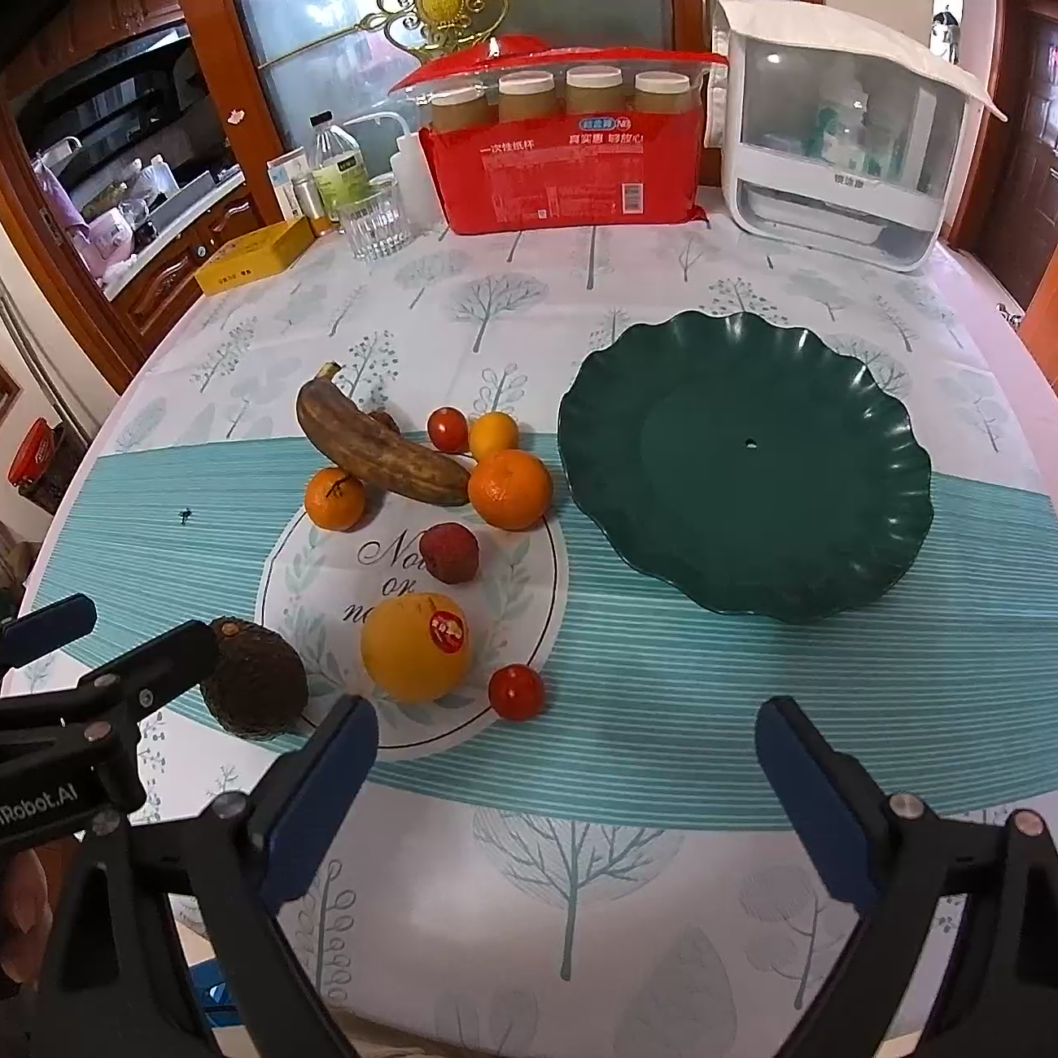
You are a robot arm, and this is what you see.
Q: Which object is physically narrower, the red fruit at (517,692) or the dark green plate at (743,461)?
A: the red fruit
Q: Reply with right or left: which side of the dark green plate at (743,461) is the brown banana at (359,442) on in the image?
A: left
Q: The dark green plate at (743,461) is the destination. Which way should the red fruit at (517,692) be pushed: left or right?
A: right
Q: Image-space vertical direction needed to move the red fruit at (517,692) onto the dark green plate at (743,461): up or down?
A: up
